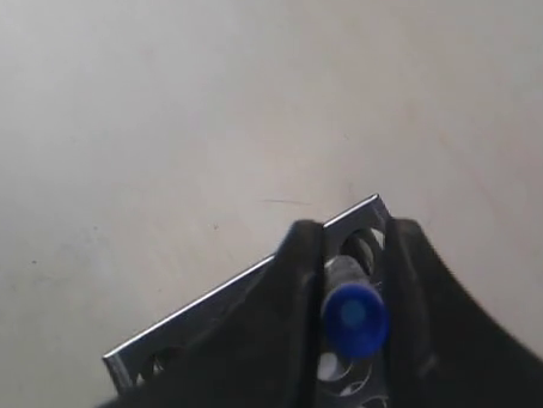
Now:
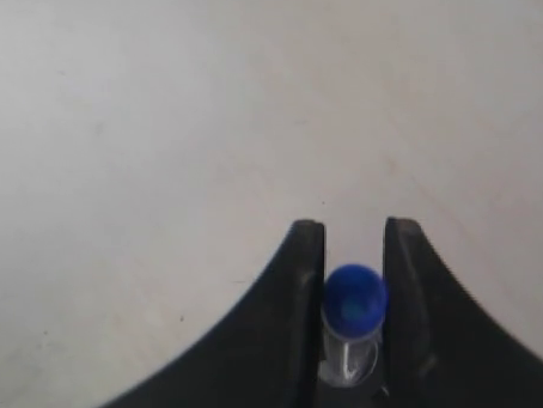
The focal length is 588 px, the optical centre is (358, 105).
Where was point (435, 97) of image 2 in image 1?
[459, 51]
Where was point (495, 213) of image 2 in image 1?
[504, 162]
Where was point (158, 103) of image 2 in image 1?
[202, 34]
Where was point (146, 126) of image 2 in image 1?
[191, 54]
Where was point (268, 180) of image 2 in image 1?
[299, 113]
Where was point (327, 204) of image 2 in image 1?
[350, 139]
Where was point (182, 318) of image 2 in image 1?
[215, 227]
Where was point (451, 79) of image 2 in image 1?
[475, 36]
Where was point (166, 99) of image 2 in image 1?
[210, 32]
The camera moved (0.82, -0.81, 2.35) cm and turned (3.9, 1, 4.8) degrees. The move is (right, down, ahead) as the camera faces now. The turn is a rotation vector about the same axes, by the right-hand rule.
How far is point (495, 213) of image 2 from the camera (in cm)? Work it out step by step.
In image 1: (504, 162)
Lens distortion: small
Corrected for the turn = (504, 162) rotated by (-3.9, -1, -4.8) degrees = (500, 190)
Parallax in y = 190 − 213 = -23 px
Pixels from centre = 190 − 105 = 85 px
Depth = (focal length × move down − pixels from centre × move ahead) ÷ parallax = (588 × (-0.81) − 85 × 2.35) ÷ (-23) = (-476.28 − 199.75) ÷ (-23) = -676.03 ÷ (-23) = 29.4 cm
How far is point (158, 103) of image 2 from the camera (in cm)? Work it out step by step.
In image 1: (202, 34)
Lens distortion: small
Corrected for the turn = (202, 34) rotated by (-3.9, -1, -4.8) degrees = (188, 88)
Parallax in x = 188 − 158 = 30 px
Pixels from centre = 188 − 358 = -170 px
Depth = (focal length × move right − pixels from centre × move ahead) ÷ parallax = (588 × 0.82 − (-170) × 2.35) ÷ 30 = (482.16 − (-399.5)) ÷ 30 = 881.66 ÷ 30 = 29.4 cm
